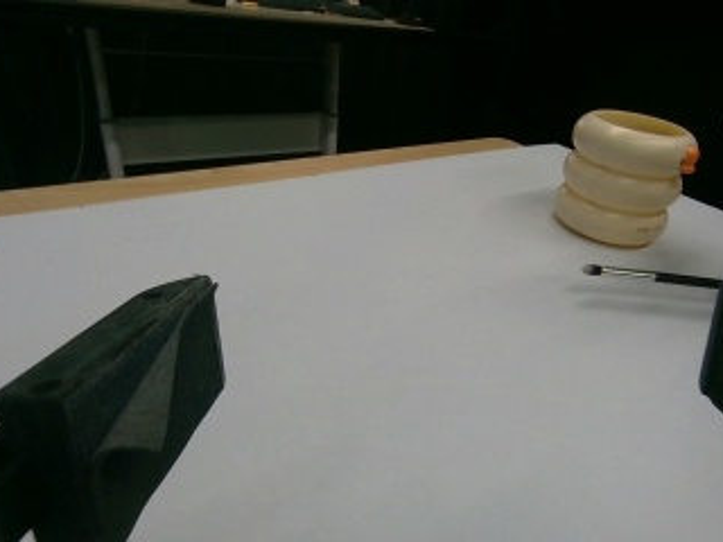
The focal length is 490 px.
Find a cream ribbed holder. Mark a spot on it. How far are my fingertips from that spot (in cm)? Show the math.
Where the fingertips would meet: pixel (453, 304), depth ≈ 11.4 cm
Cream ribbed holder: pixel (629, 161), depth ≈ 39.2 cm
Forward = object depth - fingertip depth = 39.2 - 11.4 = 27.8 cm
Right of the fingertips ≈ 16.5 cm
Down from the fingertips ≈ -9.6 cm
Straight-line distance = sqrt(forward^2 + right^2 + down^2) = sqrt(27.8^2 + 16.5^2 + (-9.6)^2) = 33.7 cm
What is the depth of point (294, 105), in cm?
176.3
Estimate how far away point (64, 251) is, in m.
0.321
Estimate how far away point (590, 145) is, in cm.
40.7
